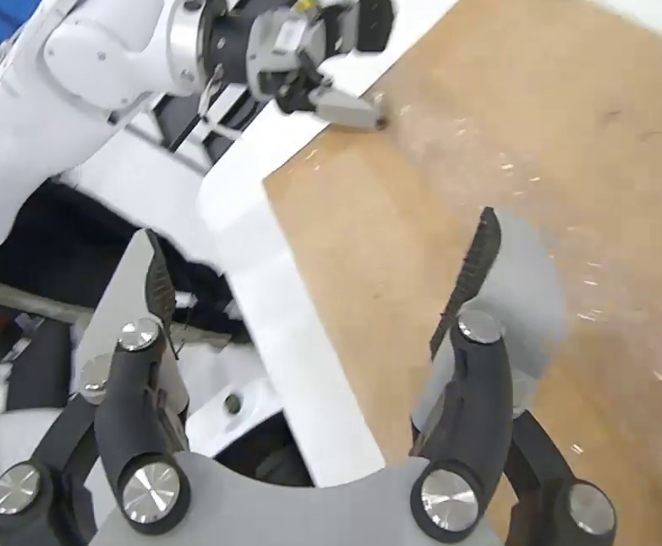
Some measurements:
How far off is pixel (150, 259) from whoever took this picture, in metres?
0.110 m

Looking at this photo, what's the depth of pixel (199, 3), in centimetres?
28.4 cm

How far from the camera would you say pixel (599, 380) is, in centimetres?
17.5 cm

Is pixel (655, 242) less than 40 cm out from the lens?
yep

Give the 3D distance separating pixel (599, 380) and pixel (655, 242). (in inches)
2.6 in

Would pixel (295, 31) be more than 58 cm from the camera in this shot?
nope

